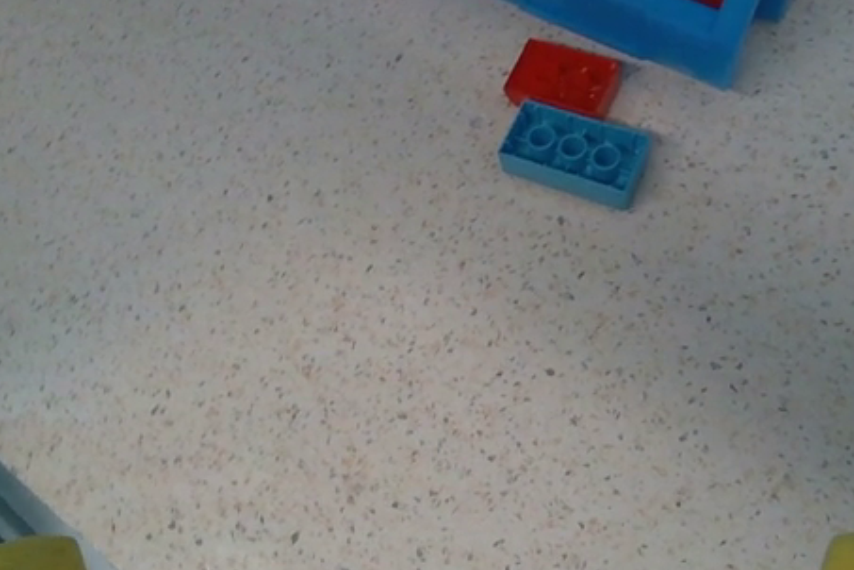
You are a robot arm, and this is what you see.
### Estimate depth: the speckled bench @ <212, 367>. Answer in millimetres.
371 millimetres

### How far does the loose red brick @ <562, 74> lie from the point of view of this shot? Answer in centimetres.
35.8 centimetres

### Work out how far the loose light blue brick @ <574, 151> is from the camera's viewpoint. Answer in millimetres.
354 millimetres

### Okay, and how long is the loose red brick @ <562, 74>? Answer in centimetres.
5.2 centimetres

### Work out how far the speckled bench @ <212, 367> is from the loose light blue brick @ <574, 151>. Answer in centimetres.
20.8 centimetres

